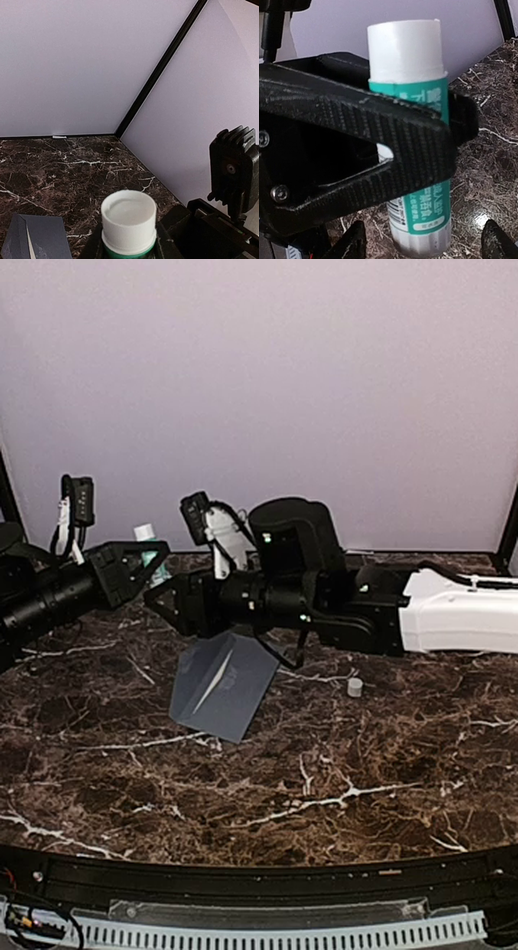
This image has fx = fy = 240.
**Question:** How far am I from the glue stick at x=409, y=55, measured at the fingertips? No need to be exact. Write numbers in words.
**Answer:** Seven centimetres

